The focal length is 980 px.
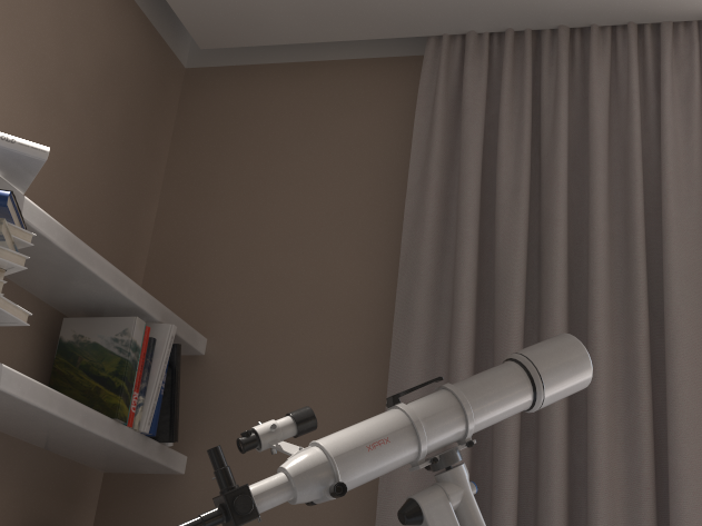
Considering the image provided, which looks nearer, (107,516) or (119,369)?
(119,369)

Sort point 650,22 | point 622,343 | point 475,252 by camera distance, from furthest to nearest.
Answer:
1. point 650,22
2. point 475,252
3. point 622,343

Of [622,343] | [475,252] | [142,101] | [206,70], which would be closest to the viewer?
[622,343]

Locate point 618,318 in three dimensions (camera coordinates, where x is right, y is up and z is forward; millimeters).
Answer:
(661, -139, 2369)

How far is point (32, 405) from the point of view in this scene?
2.04 m

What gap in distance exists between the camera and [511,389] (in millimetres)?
1781

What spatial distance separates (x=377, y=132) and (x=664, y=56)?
86 cm

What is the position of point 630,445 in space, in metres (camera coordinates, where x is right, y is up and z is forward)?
(0.64, -0.42, 2.20)

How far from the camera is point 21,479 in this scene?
2.39 meters

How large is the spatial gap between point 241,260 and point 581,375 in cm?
127

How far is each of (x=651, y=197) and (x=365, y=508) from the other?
1094mm

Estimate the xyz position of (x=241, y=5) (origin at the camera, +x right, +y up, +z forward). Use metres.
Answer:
(-0.31, 0.74, 2.86)

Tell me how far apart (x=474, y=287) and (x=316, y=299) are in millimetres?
485

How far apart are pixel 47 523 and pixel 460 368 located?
1.06 meters

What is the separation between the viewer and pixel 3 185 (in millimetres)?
1965

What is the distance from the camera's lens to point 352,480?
162cm

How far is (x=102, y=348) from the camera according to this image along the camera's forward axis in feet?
7.89

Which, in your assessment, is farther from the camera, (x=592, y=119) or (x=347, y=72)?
(x=347, y=72)

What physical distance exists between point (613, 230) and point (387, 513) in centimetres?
91

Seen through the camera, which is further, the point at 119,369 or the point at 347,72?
the point at 347,72

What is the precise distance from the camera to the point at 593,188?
8.14 ft

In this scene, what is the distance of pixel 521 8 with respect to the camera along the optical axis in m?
2.71

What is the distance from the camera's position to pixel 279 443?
168 cm
